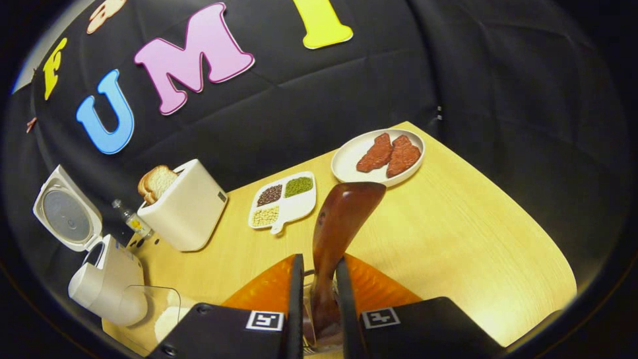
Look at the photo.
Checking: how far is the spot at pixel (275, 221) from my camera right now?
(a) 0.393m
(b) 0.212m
(a) 0.393m
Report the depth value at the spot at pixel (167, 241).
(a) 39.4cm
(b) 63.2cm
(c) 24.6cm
(a) 39.4cm
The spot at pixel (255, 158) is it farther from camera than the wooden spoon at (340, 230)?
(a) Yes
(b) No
(a) Yes
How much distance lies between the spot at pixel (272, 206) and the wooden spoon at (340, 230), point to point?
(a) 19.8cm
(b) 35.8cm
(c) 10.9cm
(b) 35.8cm
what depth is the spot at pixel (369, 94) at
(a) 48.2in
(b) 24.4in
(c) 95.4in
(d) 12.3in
(b) 24.4in
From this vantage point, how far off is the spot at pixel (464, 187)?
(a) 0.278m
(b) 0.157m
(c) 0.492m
(a) 0.278m
